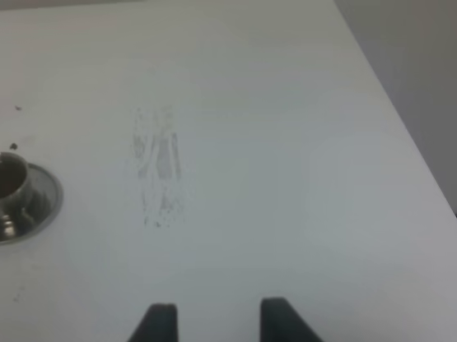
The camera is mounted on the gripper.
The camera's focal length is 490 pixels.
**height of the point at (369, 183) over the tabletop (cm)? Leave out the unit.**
0.0

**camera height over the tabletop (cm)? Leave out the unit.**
36.5

